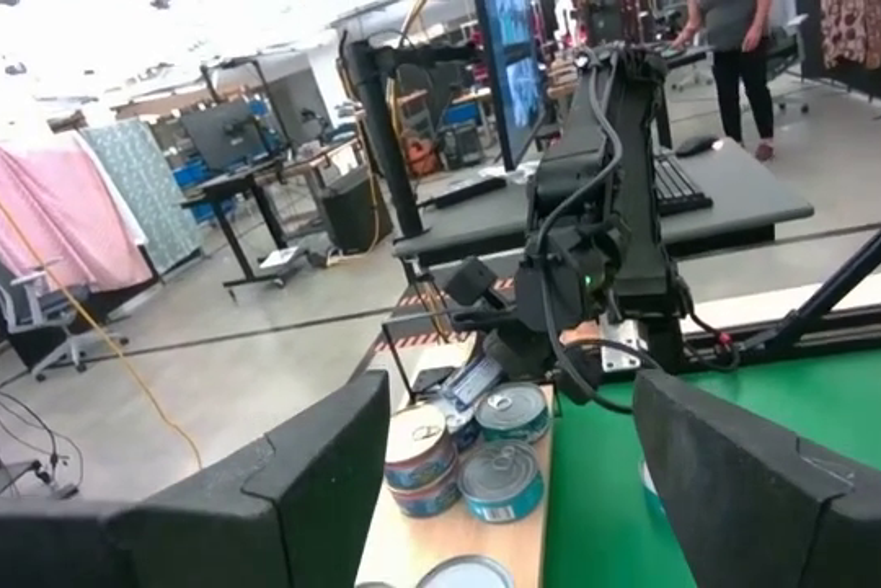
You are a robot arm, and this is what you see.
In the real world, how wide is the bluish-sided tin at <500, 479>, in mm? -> 79
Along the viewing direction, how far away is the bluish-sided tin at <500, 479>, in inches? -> 20.7
